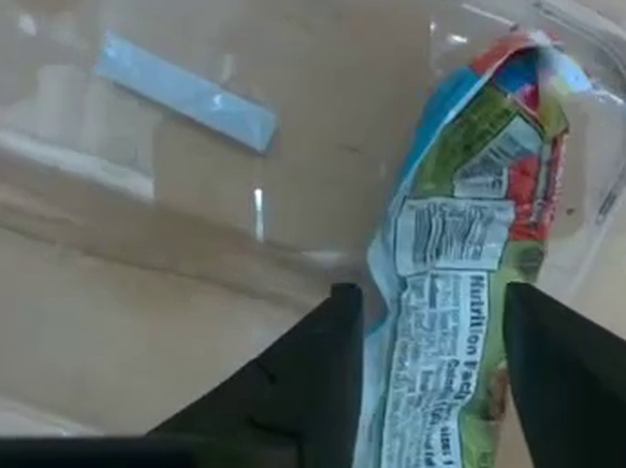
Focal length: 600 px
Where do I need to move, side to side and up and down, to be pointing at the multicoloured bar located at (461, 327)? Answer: 5 millimetres to the right / 11 millimetres down.
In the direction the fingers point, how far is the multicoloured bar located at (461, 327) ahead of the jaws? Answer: 13 millimetres.
